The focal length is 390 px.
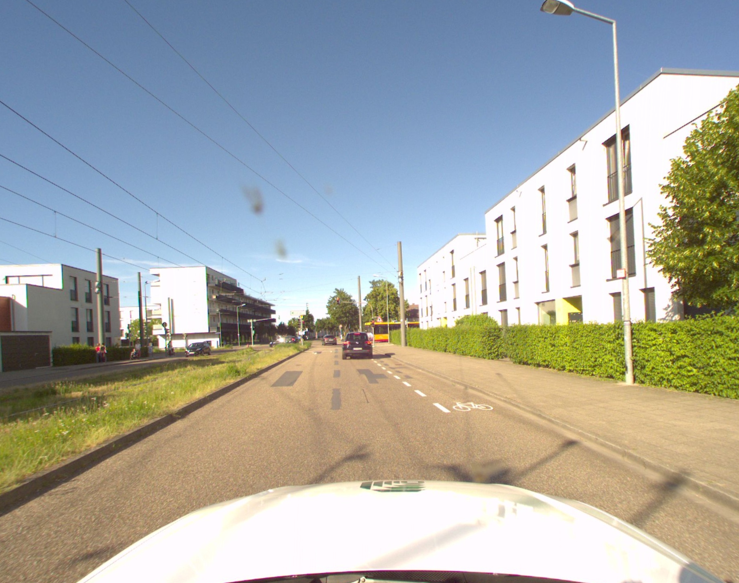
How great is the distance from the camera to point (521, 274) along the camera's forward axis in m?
21.5

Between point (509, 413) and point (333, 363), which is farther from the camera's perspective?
point (333, 363)

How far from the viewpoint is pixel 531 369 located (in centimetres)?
1189

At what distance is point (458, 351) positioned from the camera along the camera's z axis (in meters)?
21.5

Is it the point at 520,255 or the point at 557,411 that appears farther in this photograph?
the point at 520,255

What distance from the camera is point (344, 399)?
8.77m

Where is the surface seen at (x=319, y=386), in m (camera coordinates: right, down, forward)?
(-1.41, 2.72, 11.22)

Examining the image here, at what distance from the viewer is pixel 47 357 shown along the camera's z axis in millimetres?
29259

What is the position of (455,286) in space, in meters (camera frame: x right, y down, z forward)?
(7.44, -0.37, 33.11)

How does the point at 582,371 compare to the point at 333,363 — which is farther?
the point at 333,363

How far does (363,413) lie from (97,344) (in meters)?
44.6

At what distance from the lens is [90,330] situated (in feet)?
134

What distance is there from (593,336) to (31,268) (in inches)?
1788

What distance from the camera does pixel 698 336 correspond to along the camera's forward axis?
7092 millimetres

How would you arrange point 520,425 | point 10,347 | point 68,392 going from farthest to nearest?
point 10,347 > point 68,392 > point 520,425

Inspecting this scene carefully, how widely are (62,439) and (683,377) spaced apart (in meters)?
10.8

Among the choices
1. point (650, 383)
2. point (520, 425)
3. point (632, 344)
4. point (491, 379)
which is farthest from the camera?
point (491, 379)

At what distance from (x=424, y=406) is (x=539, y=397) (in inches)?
92.6

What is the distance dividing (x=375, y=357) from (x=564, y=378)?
14719 mm

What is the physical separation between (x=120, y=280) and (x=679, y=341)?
5235 centimetres

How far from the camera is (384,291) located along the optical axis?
76.8 meters

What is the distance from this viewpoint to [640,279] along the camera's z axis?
13.0 metres

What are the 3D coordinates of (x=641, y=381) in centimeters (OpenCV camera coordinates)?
(627, 204, 855)
